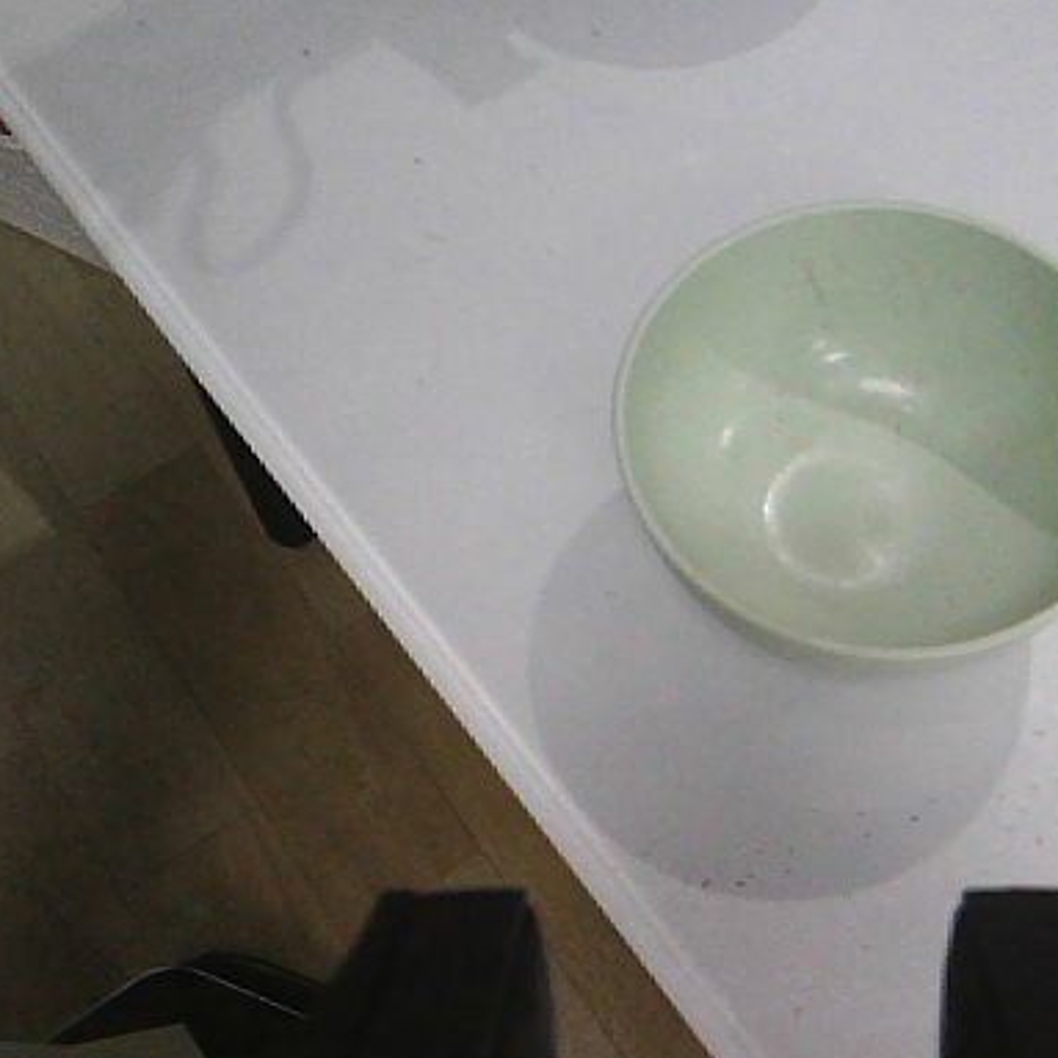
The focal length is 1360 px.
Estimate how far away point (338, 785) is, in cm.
113.2
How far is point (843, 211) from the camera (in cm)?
35.4
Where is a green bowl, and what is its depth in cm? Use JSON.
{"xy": [879, 415], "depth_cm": 38.8}
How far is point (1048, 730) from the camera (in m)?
0.365
